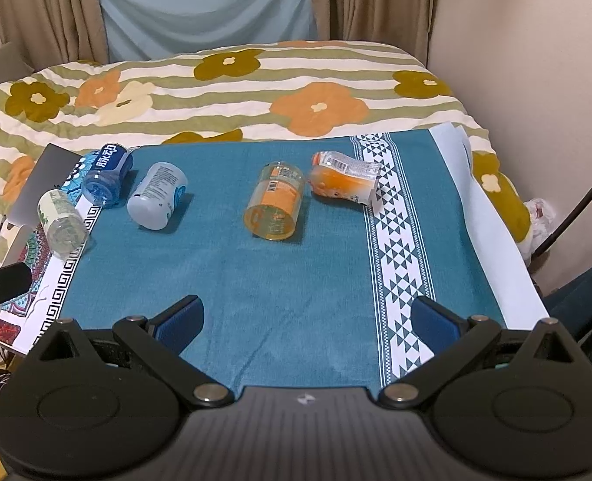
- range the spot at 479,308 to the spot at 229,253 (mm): 294
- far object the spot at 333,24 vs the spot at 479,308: spot at 333,24
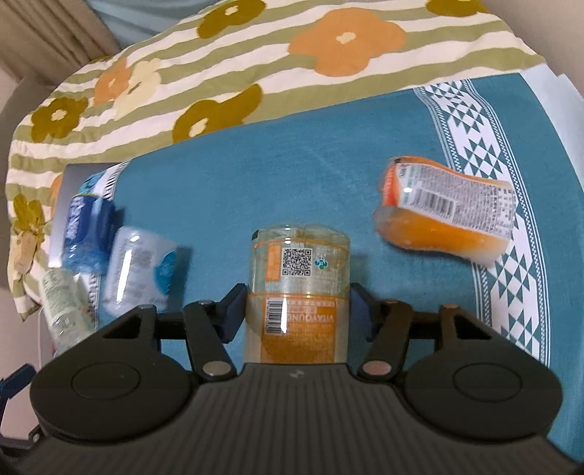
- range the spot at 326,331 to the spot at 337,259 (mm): 33
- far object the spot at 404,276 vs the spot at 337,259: spot at 404,276
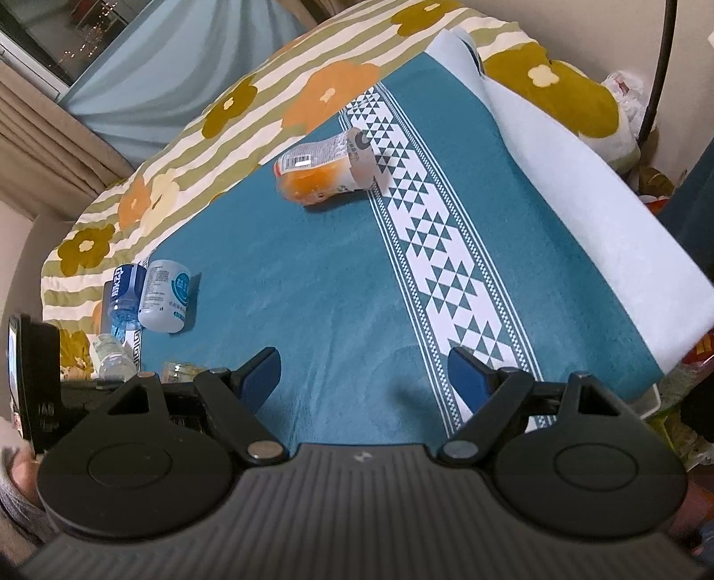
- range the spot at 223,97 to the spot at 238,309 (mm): 1096
